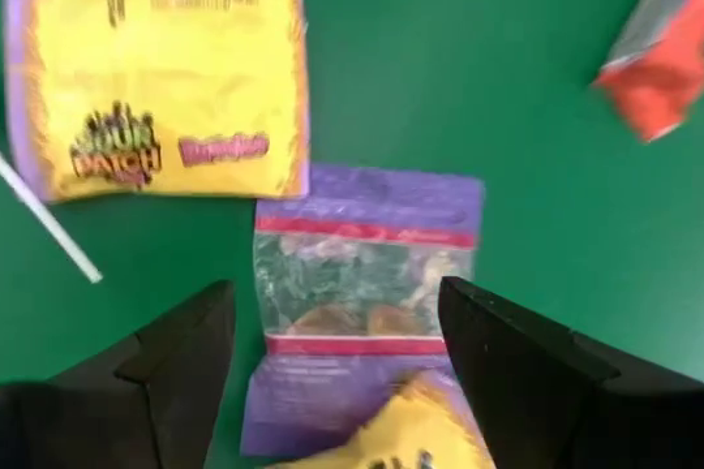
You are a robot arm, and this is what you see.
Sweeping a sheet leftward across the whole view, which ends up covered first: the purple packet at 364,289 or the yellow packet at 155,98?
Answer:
the purple packet
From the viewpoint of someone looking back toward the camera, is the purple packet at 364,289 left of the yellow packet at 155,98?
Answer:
yes
